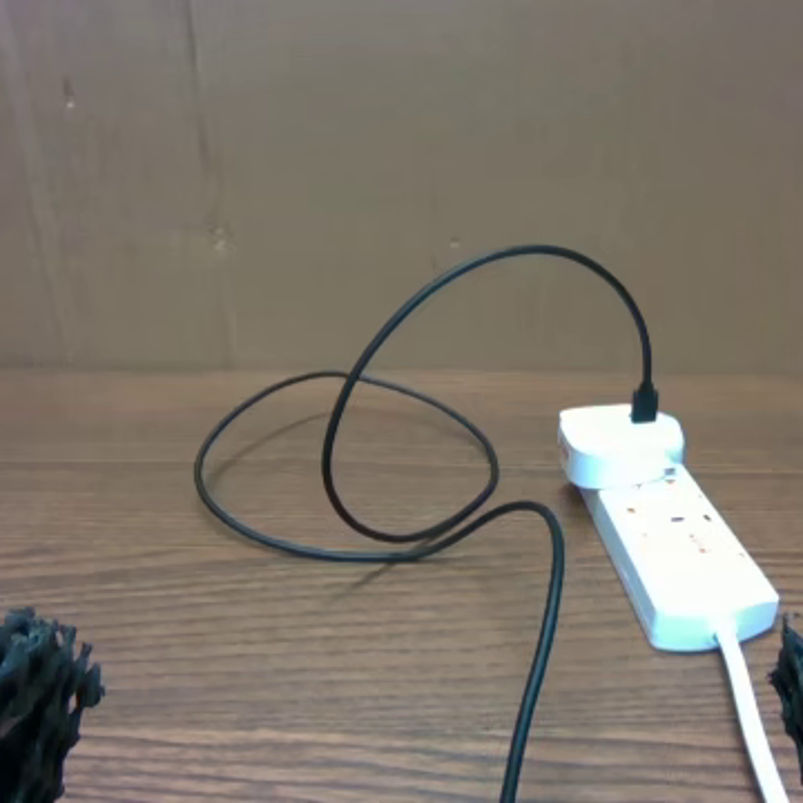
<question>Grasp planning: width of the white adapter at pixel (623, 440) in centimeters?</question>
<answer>It's about 7.0 centimetres across.</answer>
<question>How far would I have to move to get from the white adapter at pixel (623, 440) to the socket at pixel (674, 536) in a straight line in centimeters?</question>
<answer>Just about 6.3 centimetres.</answer>
